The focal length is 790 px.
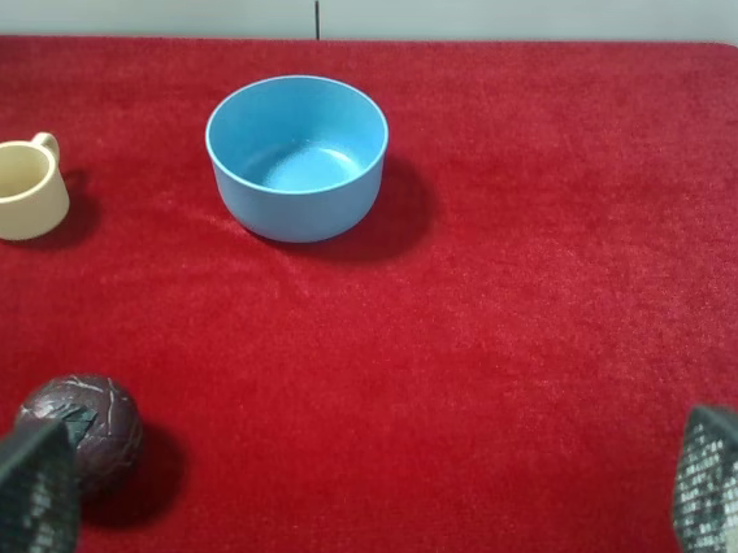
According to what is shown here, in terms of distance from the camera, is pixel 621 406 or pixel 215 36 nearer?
pixel 621 406

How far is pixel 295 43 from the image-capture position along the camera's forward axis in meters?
0.643

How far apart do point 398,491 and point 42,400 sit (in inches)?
6.96

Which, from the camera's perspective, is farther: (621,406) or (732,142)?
(732,142)

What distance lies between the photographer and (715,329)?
18.74 inches

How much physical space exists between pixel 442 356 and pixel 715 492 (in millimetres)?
356

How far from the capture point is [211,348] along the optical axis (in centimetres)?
45.0

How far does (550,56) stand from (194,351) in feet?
1.267

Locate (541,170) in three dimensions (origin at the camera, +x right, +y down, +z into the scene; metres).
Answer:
(0.121, -0.075, 0.559)

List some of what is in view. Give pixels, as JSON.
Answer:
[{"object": "dark ball", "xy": [92, 419]}]

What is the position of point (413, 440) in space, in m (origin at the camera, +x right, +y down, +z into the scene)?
(0.024, 0.087, 0.420)

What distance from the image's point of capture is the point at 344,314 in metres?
0.471

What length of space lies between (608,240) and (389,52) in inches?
9.58

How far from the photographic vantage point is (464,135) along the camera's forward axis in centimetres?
58.0

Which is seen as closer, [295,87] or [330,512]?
[330,512]

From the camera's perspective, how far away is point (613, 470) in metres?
0.413

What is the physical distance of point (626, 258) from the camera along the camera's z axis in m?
0.510

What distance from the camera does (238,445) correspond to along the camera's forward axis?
41.2 cm
